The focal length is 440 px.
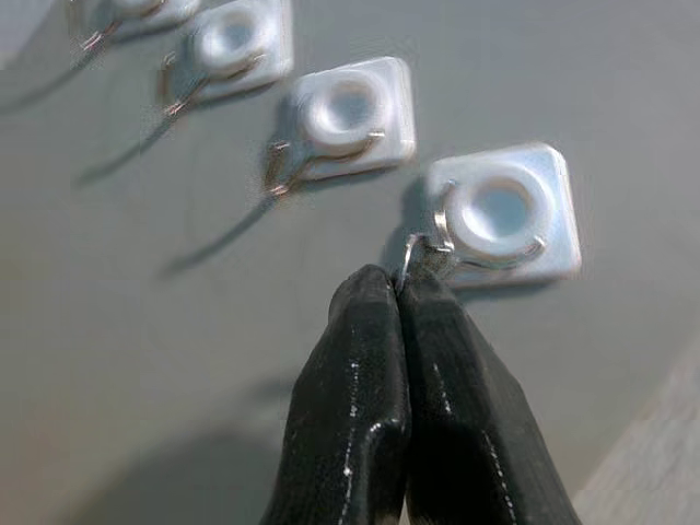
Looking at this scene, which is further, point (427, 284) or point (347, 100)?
point (347, 100)

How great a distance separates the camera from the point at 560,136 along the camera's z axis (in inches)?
5.33

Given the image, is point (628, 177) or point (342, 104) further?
point (342, 104)

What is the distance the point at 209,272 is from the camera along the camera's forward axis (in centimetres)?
16.3

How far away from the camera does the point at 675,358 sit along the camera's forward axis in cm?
12.0

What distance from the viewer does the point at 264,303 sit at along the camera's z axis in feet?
0.508

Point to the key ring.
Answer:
(421, 249)

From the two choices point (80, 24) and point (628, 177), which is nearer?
point (628, 177)

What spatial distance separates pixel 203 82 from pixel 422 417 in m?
0.169

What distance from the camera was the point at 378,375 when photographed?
0.199 feet

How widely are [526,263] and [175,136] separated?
0.465 feet

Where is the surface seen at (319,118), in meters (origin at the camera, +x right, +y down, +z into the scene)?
(-0.011, -0.050, 0.163)

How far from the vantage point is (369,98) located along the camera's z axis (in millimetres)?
156

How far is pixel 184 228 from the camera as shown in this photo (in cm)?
17.0

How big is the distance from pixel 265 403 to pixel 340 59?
4.98 inches

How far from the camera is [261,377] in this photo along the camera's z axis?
14.9cm

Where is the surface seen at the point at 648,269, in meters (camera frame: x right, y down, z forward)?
(0.084, 0.004, 0.124)

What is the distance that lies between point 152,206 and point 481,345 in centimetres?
14.9
